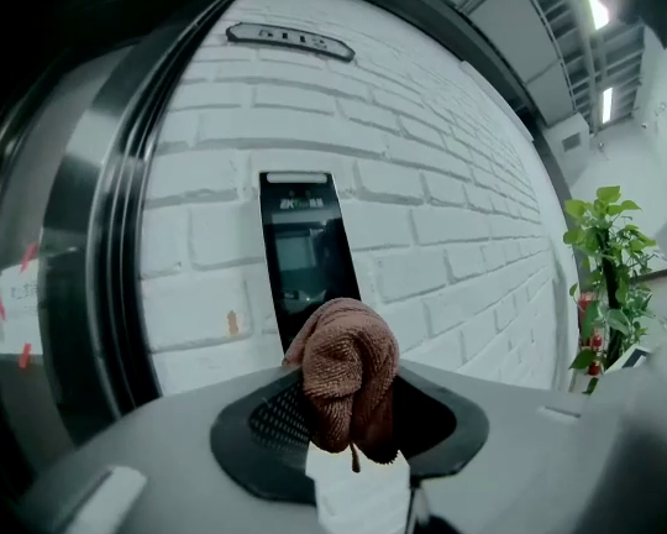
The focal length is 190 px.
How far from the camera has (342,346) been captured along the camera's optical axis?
3.21 inches

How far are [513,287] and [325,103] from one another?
0.539 meters

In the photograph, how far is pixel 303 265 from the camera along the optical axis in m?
0.148

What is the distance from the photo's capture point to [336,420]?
0.248 ft

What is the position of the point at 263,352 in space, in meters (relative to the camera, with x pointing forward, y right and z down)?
(0.149, -0.061, 0.074)

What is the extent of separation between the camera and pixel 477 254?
28.6cm

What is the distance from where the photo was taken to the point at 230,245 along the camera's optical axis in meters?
0.156

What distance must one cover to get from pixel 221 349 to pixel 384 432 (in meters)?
0.137

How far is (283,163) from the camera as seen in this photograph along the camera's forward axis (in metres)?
0.187

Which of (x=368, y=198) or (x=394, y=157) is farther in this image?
(x=394, y=157)

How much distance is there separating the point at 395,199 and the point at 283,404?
0.245 m

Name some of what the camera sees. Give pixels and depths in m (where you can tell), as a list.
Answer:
- bunched brown cloth [347, 373]: 0.081 m
- green plant [609, 267]

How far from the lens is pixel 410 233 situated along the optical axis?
0.231 m

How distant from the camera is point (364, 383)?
82 millimetres

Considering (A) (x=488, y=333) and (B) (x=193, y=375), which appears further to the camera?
(A) (x=488, y=333)

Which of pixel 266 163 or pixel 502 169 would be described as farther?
pixel 502 169

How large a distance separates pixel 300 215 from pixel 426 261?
0.572ft

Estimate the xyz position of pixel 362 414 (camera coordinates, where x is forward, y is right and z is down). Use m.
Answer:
(0.079, 0.014, 0.076)
